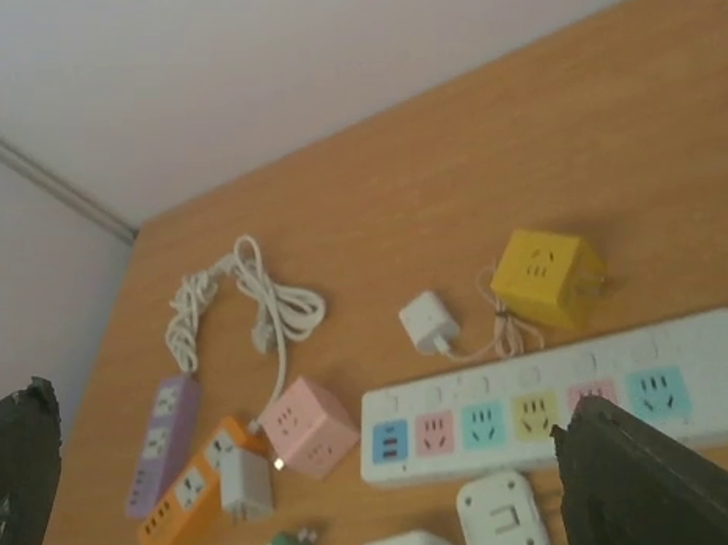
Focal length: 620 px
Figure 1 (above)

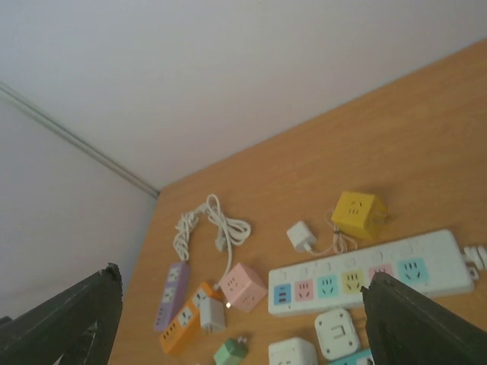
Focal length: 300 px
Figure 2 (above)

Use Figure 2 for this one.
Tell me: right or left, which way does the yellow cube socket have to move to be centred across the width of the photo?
left
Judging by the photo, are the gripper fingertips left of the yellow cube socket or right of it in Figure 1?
left
